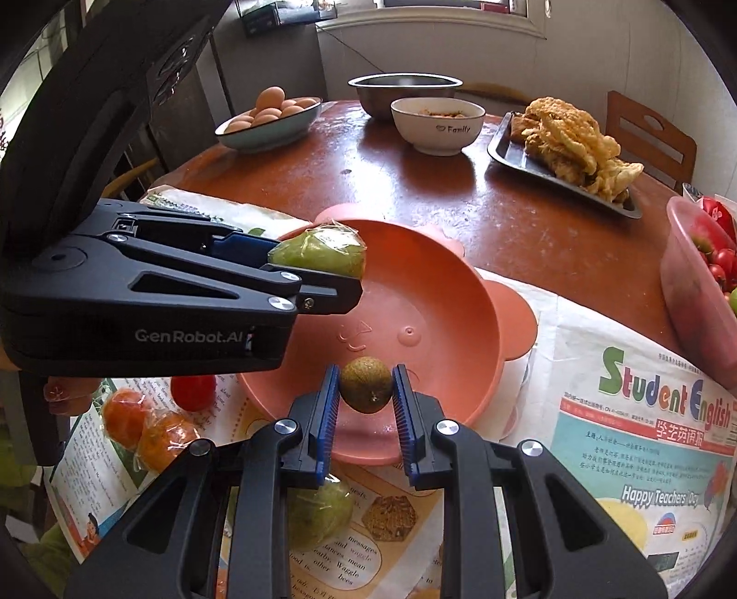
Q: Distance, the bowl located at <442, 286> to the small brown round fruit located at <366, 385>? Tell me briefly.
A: About 7.8 cm.
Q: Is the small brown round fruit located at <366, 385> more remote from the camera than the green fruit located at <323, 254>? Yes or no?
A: no
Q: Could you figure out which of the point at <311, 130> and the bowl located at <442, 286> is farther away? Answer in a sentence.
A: The point at <311, 130> is further.
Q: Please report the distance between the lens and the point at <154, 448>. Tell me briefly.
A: 9.5 cm or so.
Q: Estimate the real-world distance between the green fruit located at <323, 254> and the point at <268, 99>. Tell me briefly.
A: Around 41.3 cm, point to point.
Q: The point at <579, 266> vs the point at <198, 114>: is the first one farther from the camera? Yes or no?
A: no
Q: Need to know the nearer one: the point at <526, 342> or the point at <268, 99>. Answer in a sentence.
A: The point at <526, 342> is nearer the lens.
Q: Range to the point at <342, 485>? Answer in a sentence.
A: It's about 9.1 cm away.
